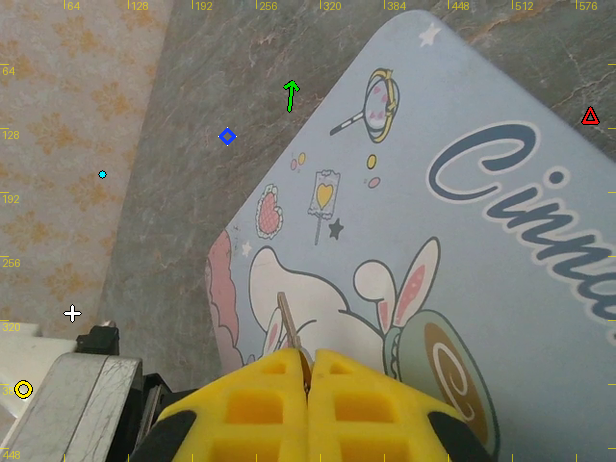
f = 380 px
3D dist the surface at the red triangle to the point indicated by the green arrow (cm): 19.2
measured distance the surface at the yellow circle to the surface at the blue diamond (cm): 26.2
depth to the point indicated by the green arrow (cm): 27.3
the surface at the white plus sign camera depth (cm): 58.0
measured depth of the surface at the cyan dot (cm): 57.6
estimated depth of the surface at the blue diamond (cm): 33.3
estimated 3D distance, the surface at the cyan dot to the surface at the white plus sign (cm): 22.1
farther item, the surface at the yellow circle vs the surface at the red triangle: surface at the red triangle
